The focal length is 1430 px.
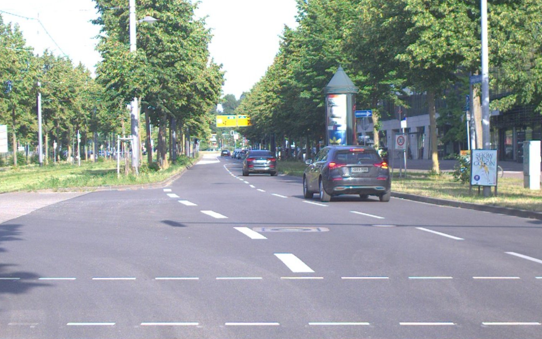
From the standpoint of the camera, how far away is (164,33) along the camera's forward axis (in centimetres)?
6511

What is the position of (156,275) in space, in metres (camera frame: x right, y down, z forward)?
(-1.32, 1.22, 16.46)

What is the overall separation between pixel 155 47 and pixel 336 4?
44.9 ft

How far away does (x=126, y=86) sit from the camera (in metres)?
56.2

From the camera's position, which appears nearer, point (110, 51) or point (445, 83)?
point (445, 83)

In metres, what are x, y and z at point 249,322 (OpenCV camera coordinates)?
(-0.19, 1.30, 12.22)

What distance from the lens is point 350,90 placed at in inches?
2772

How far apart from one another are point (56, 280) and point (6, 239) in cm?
622

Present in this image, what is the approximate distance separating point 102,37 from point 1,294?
2004 inches

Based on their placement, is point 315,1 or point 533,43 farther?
point 315,1

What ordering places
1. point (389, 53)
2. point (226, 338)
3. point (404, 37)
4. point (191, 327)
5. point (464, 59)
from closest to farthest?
point (226, 338) → point (191, 327) → point (464, 59) → point (404, 37) → point (389, 53)

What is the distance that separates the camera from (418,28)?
4623 centimetres

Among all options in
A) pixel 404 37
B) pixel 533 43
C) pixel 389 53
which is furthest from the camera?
pixel 389 53

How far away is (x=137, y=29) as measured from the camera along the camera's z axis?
216 ft

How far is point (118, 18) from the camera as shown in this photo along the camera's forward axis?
63.4m

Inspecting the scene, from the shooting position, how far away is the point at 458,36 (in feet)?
146

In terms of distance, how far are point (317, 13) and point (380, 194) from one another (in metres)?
40.5

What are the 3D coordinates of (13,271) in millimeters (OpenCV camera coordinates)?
(-3059, 1201, 16848)

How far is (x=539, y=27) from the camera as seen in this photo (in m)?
44.5

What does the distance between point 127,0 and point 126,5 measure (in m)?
0.43

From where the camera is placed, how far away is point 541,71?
37.8 meters

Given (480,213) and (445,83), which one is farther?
(445,83)

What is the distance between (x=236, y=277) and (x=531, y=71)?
73.3ft
